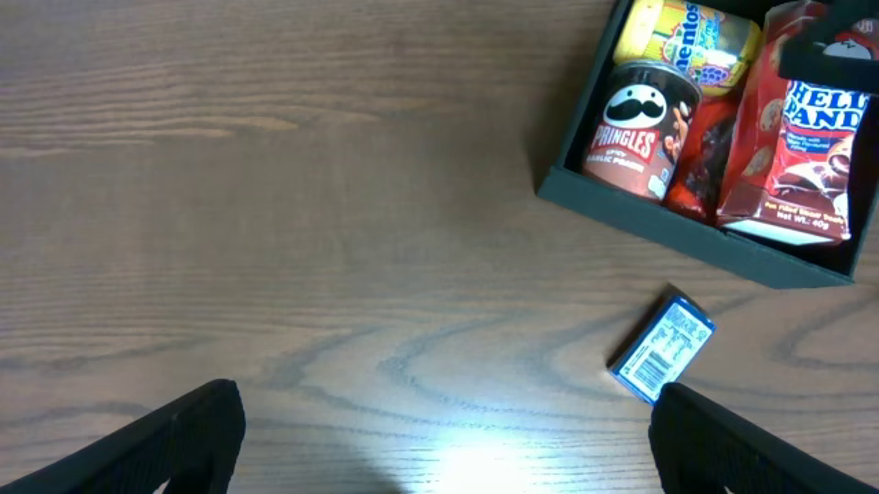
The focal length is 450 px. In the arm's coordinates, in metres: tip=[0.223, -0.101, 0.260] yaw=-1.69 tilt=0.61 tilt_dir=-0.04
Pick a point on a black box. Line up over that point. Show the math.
Black box: pixel (786, 266)
Spot straight below the gripper: (458, 340)
Error right in the picture ≈ 0.213 m
Error up in the picture ≈ 0.054 m
Picture right, in the arm's axes = (cos(yaw), sin(yaw)) = (cos(-1.69), sin(-1.69)) = (-0.119, -0.993)
Picture up, in the arm's axes = (-sin(yaw), cos(yaw)) = (0.993, -0.119)
Move = error right · picture right + error up · picture up = 0.213 · (-0.119, -0.993) + 0.054 · (0.993, -0.119) = (0.028, -0.218) m
Goal = tip + move = (0.223, -0.101) + (0.028, -0.218) = (0.251, -0.319) m
Distance to move = √(0.028² + (-0.218)²) = 0.220 m
Lined up before moving (within 0.02 m)? 0.220 ≥ 0.02, so no
